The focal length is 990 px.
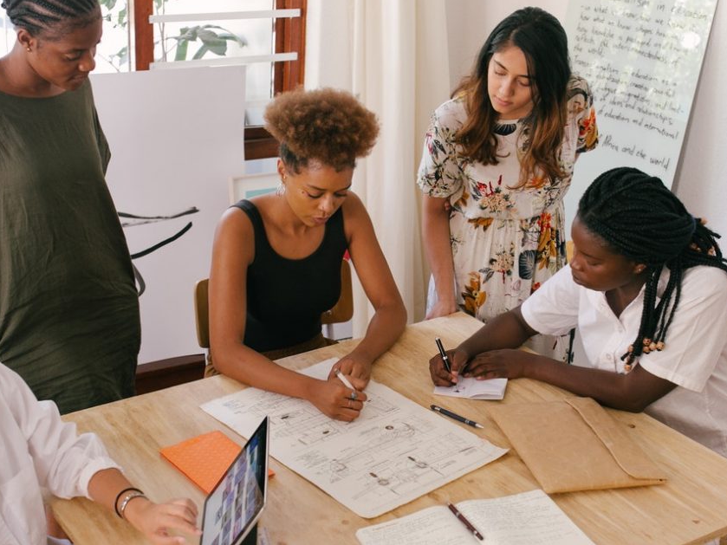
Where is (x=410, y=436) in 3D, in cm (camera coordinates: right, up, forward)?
(9, -32, 191)

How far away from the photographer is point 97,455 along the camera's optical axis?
1751 mm

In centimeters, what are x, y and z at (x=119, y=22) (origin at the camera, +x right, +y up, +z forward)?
(-83, 85, 345)

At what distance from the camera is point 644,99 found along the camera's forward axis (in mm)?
3128

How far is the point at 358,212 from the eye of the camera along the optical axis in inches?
96.3

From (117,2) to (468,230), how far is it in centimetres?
155

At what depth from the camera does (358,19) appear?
3526mm

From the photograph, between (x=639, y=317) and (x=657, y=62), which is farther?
(x=657, y=62)

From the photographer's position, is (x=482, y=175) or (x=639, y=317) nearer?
(x=639, y=317)

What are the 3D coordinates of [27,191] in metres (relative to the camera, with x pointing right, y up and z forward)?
(-0.71, 0.17, 2.15)

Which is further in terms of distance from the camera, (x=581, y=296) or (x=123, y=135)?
(x=123, y=135)

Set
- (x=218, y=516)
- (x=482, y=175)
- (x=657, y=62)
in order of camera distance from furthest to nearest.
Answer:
(x=657, y=62) → (x=482, y=175) → (x=218, y=516)

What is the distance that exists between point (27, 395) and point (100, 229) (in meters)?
0.65

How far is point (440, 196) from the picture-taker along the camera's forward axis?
2.68 m

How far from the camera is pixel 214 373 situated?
2.45 meters

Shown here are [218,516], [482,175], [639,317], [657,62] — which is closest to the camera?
[218,516]

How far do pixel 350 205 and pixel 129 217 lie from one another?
43.1 inches

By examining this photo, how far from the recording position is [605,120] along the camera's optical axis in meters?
3.31

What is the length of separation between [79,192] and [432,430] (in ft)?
3.18

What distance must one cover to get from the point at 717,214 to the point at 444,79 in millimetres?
1217

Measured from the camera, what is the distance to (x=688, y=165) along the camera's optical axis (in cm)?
303

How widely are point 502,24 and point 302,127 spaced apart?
68cm

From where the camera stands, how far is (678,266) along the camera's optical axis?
2035 mm
